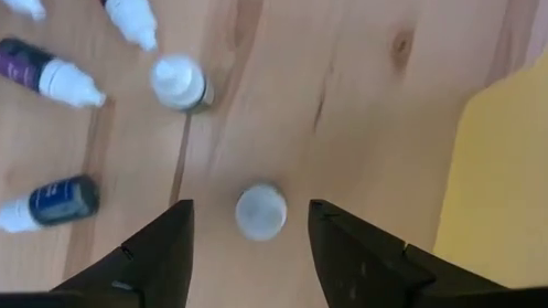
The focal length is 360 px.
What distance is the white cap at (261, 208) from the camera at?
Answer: About 0.12 metres
